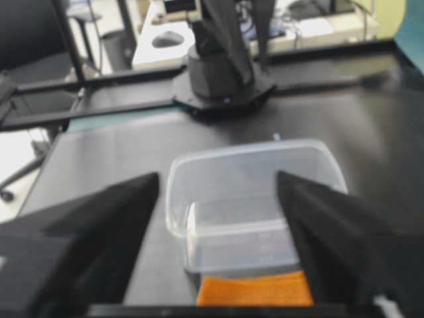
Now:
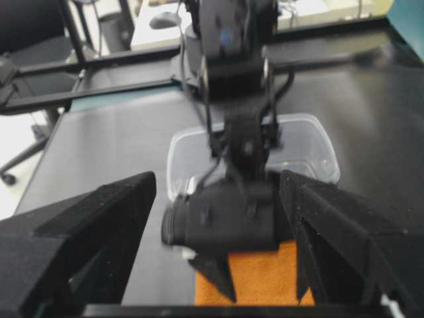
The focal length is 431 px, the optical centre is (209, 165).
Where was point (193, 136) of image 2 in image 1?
[195, 161]
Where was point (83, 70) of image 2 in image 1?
[83, 89]
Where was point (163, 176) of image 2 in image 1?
[163, 202]
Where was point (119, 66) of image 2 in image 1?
[119, 85]
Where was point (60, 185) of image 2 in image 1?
hidden
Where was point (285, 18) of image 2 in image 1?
[289, 39]
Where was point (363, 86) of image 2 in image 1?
[371, 110]
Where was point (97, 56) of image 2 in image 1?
[97, 75]
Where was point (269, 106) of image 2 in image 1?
moved
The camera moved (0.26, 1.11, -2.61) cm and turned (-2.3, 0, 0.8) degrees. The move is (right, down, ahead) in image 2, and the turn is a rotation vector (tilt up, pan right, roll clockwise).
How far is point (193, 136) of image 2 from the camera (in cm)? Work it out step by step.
Match in image 1: (195, 161)
Lens distortion: small
With the camera's turn undone = (195, 161) rotated by (2.3, 0, -0.8) degrees = (195, 144)
Disparity in y = 144 − 136 = 8 px, too small to triangulate
Estimated depth ≈ 52.0 cm
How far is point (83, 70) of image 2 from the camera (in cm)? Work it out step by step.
Match in image 1: (83, 89)
Lens distortion: small
With the camera's turn undone = (83, 89) rotated by (2.3, 0, -0.8) degrees = (81, 73)
Disparity in y = 73 − 70 = 3 px, too small to triangulate
Estimated depth ≈ 83.3 cm
